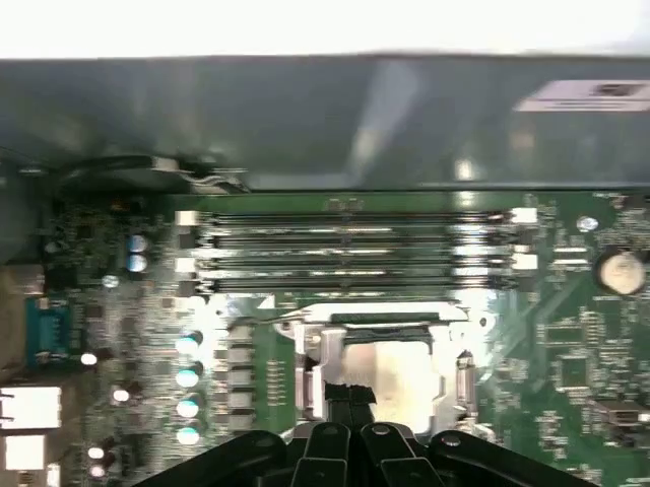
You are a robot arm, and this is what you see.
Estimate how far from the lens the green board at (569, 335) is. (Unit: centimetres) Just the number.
19.6
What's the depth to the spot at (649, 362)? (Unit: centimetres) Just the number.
19.7
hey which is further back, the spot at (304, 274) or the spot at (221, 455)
spot at (304, 274)
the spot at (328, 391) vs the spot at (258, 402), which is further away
spot at (258, 402)
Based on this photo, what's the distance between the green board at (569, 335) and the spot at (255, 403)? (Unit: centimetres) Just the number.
15.7
